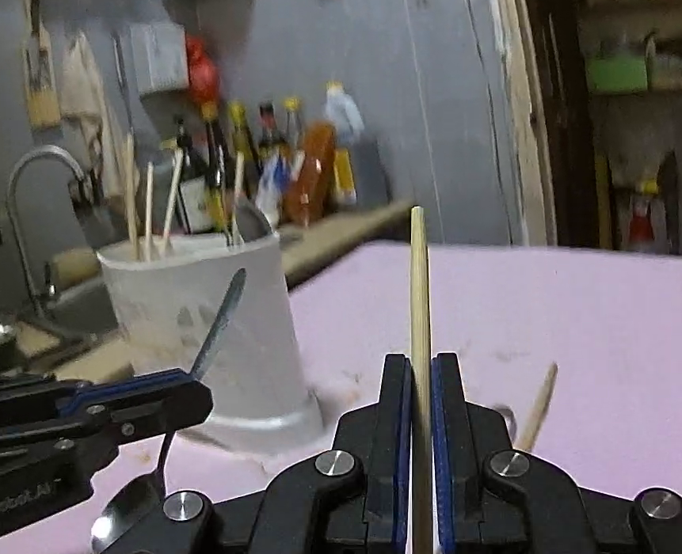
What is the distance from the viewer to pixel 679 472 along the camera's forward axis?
18.2 cm

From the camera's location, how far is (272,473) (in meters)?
0.269

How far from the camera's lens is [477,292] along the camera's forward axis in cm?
44.8

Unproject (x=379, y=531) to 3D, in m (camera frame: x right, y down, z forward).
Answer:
(0.005, 0.041, 0.070)

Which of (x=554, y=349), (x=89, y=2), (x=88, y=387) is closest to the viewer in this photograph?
(x=88, y=387)

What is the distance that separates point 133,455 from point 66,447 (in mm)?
221

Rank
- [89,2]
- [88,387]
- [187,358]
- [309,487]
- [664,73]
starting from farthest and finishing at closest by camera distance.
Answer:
[664,73] > [89,2] > [187,358] > [88,387] > [309,487]

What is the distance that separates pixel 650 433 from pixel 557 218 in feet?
2.305

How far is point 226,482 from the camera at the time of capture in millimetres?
270

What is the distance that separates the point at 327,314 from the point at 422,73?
22.09 inches

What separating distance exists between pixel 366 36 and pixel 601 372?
0.795 m

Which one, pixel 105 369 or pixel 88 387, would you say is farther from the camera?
pixel 105 369

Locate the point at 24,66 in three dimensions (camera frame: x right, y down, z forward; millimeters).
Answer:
(-655, -395, 758)

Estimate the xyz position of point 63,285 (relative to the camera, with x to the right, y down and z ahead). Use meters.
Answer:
(-0.524, 0.024, 0.810)

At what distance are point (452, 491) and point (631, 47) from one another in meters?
2.049

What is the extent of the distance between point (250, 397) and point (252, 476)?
48mm

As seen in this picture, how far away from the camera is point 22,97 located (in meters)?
0.771

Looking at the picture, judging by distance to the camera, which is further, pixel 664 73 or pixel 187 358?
pixel 664 73

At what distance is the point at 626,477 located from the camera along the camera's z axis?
7.66 inches

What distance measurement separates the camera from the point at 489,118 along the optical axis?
2.612 feet

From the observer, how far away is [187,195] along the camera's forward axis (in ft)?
3.240

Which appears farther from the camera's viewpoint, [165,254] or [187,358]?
[165,254]

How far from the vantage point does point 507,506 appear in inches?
2.76
